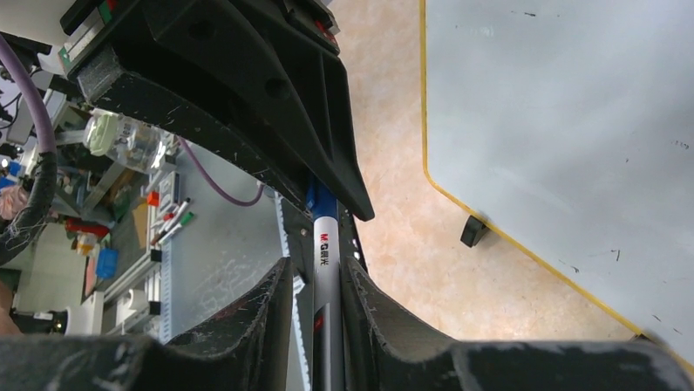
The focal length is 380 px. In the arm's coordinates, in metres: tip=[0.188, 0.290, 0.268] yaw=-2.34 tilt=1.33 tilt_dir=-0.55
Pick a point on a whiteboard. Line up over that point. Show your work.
Whiteboard: pixel (561, 98)
Going straight down, the gripper lands at: (317, 264)
Error right in the picture ≈ 0.086 m
Error up in the picture ≈ 0.103 m
Picture right, in the arm's axes = (cos(yaw), sin(yaw)) = (cos(-2.34), sin(-2.34)) = (-0.696, -0.718)
Picture up, in the arm's axes = (-sin(yaw), cos(yaw)) = (0.718, -0.696)
Move = error right × picture right + error up × picture up = 0.086 × (-0.696, -0.718) + 0.103 × (0.718, -0.696) = (0.014, -0.133) m
Goal = tip + move = (0.188, 0.290) + (0.014, -0.133) = (0.202, 0.157) m
Distance to move = √(0.014² + (-0.133)²) = 0.134 m
Lined up to begin with (within 0.02 m)? 0.134 ≥ 0.02, so no
